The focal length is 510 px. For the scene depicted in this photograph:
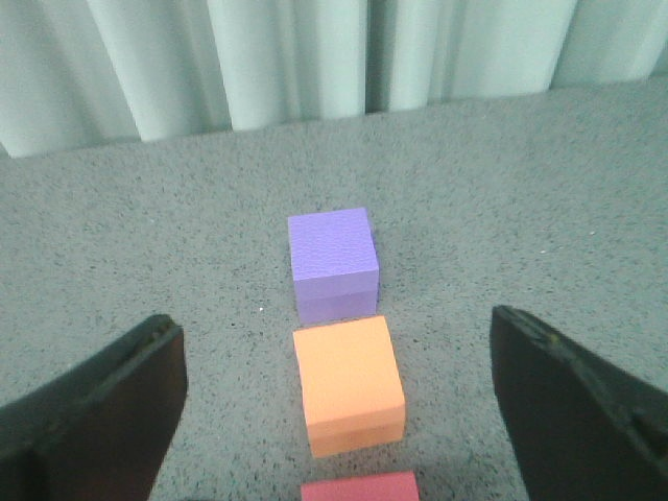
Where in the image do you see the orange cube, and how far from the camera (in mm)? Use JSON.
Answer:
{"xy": [347, 381], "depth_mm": 304}

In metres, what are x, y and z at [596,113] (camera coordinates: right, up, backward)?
(0.278, 0.121, -0.549)

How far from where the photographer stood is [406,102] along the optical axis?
1.854 feet

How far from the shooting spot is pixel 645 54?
0.570 metres

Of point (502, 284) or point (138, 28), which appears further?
point (138, 28)

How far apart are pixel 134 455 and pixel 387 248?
370mm

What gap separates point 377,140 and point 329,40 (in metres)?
0.110

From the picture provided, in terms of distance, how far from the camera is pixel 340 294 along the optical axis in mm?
373

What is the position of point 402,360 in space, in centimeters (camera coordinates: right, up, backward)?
(5.0, -9.8, -37.7)

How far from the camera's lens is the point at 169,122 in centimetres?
53.8

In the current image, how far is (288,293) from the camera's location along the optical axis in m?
0.419

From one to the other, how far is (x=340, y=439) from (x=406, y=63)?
374 mm

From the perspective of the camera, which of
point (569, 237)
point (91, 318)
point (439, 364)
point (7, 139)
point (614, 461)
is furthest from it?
point (7, 139)

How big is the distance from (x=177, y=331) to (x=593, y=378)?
7.4cm

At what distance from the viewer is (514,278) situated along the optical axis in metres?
0.423

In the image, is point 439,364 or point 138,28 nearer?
point 439,364

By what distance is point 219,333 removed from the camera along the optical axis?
1.303 ft

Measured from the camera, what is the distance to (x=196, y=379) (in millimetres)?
373
